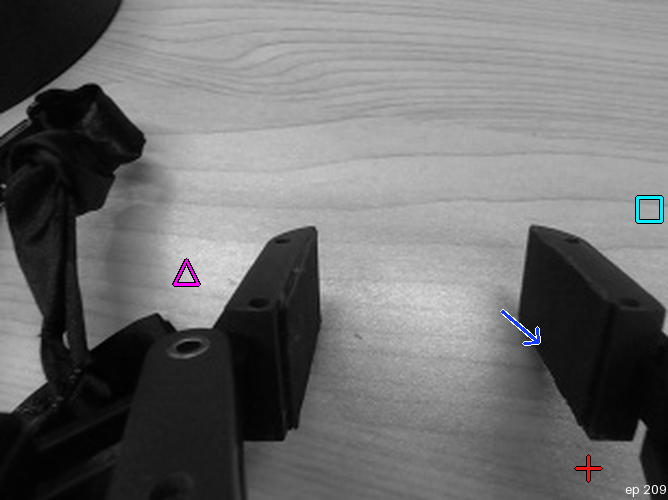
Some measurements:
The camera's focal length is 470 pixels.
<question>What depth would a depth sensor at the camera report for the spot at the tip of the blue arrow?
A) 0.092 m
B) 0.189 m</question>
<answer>A)</answer>
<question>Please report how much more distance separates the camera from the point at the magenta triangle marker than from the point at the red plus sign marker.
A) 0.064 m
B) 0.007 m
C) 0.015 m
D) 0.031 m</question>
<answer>D)</answer>
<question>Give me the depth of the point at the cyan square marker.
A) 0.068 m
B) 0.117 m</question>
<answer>B)</answer>
